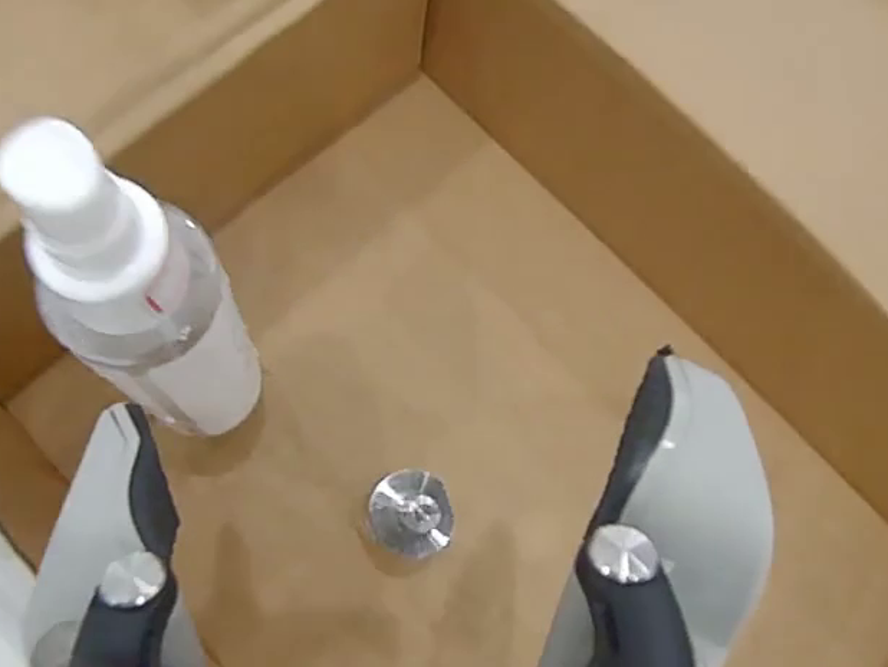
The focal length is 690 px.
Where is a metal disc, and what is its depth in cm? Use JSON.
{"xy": [410, 513], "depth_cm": 22.1}
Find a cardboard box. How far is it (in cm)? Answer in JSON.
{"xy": [802, 99], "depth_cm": 22.2}
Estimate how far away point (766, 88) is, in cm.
21.7
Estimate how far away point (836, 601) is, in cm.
23.5
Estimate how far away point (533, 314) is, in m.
0.251
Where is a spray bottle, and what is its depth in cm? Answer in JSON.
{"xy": [140, 298], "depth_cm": 13.3}
